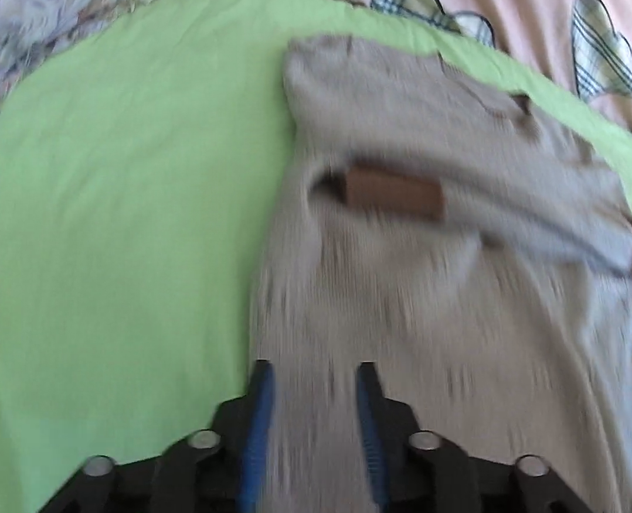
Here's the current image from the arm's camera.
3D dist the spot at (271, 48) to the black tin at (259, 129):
not in the image
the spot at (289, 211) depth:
19.8 cm
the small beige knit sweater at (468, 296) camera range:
20.3 cm
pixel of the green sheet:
(58, 237)
